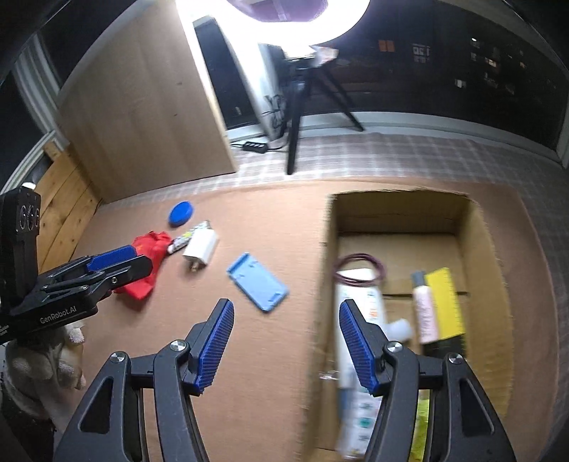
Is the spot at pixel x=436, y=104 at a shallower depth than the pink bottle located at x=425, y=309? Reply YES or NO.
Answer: NO
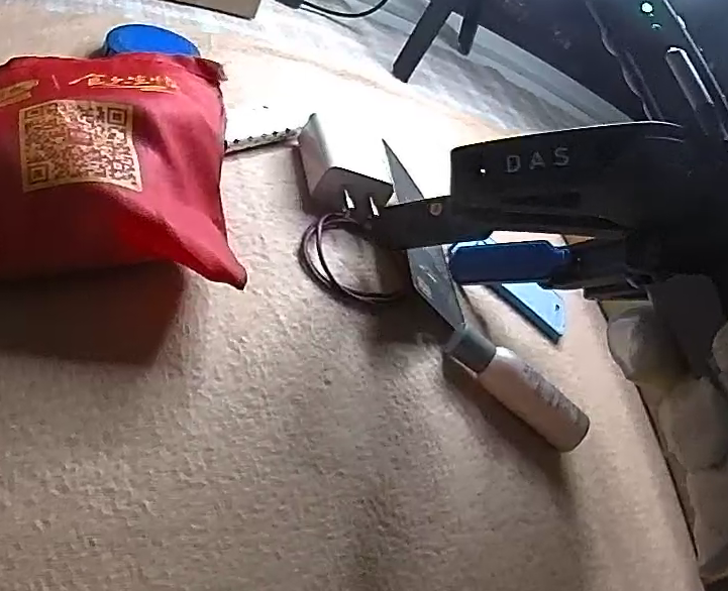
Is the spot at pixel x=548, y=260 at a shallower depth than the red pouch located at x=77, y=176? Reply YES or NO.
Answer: NO
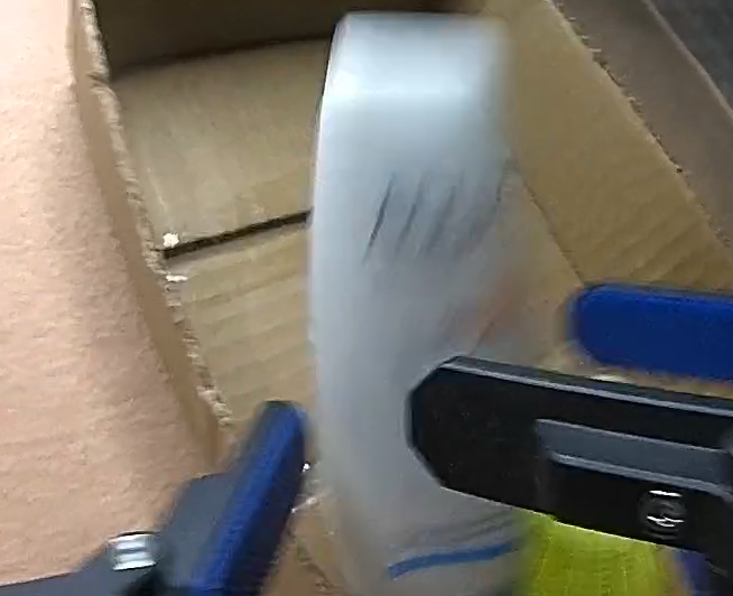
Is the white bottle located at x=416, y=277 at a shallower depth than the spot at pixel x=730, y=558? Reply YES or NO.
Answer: NO
